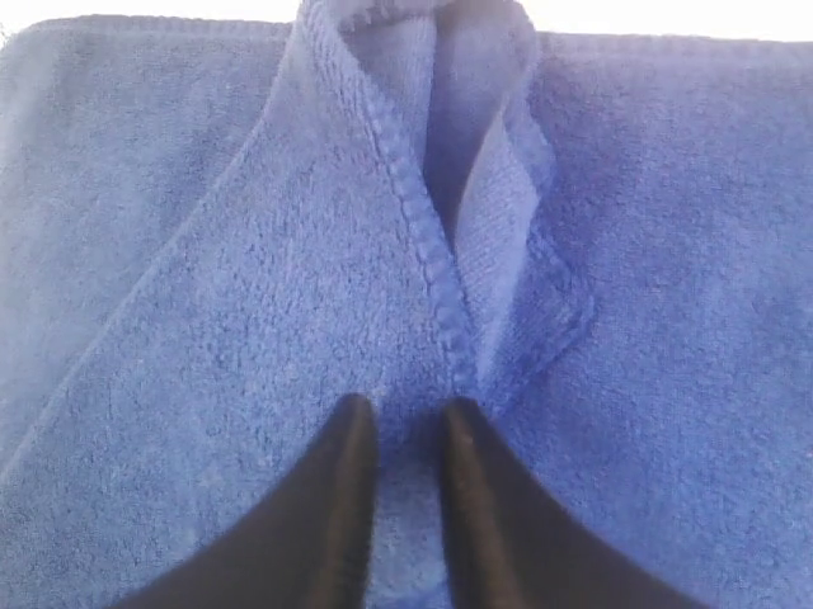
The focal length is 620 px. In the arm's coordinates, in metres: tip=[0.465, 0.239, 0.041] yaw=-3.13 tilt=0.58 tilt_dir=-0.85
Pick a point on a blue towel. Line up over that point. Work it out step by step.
Blue towel: pixel (175, 348)
Where the gripper would land: (447, 423)
Offset right in the image ~ -0.076 m
Offset up in the image ~ 0.015 m
Image right, in the arm's axes = (cos(yaw), sin(yaw)) = (cos(-3.13), sin(-3.13)) = (-1.000, -0.012)
Image up, in the arm's axes = (-sin(yaw), cos(yaw)) = (0.012, -1.000)
Move = offset right * image right + offset up * image up = -0.076 * (-1.000, -0.012) + 0.015 * (0.012, -1.000) = (0.076, -0.014) m
New position = tip + move = (0.465, 0.239) + (0.076, -0.014) = (0.541, 0.225) m
Distance to move = sqrt(0.076**2 + (-0.014)**2) = 0.077 m
Lined up already (within 0.02 m)? 0.077 >= 0.02, so no
